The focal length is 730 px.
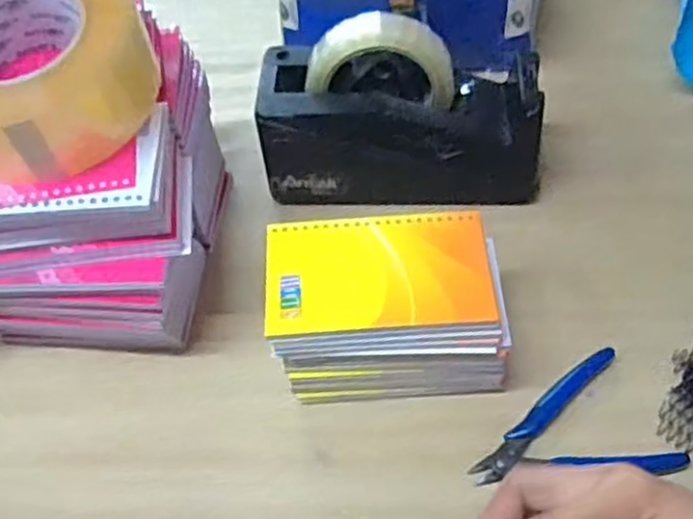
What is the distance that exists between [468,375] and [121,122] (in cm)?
26.3

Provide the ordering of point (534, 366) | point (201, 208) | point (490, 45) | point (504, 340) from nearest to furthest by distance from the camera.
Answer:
point (504, 340) < point (534, 366) < point (201, 208) < point (490, 45)

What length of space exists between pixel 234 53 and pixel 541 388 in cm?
42.9

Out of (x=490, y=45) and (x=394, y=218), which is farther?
(x=490, y=45)

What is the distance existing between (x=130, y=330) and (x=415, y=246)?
0.19 metres

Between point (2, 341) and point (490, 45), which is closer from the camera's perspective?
point (2, 341)

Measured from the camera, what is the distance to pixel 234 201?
601 mm

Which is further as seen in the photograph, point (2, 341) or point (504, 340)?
point (2, 341)

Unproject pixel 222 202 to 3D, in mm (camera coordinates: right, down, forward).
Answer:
(-101, -45, 592)

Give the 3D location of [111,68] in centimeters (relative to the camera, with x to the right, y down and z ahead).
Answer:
(-13.6, -10.9, 42.9)

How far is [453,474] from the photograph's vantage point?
443 millimetres

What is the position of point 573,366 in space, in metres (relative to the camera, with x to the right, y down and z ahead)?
(0.152, 0.072, 0.481)

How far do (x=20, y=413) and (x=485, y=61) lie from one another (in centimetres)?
46.5

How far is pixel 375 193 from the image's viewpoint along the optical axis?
56.7 cm

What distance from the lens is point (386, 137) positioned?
0.54 metres

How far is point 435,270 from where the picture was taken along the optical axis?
440mm

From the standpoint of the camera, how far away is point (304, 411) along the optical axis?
0.48 m

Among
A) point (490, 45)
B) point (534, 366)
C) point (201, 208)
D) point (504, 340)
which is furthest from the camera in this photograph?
point (490, 45)

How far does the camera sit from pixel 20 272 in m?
0.44

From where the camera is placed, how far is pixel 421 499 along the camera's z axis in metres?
0.43

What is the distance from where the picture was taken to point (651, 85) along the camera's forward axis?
2.098 feet

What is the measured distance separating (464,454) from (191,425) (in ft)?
0.60

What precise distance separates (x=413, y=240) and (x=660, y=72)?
13.27 inches
